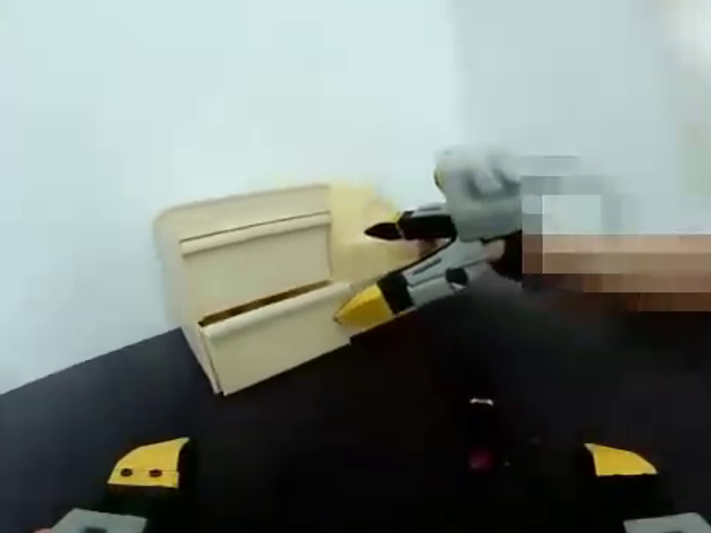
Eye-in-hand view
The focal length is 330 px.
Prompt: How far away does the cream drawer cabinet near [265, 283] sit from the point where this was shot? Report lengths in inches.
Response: It's about 10.1 inches away.

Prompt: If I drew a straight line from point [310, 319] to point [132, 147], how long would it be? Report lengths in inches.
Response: It comes to 12.5 inches.

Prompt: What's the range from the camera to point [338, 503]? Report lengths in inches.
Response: 5.1 inches from the camera.

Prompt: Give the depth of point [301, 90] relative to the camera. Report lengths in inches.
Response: Around 18.7 inches.

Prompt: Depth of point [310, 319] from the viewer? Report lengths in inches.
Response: About 10.9 inches from the camera.

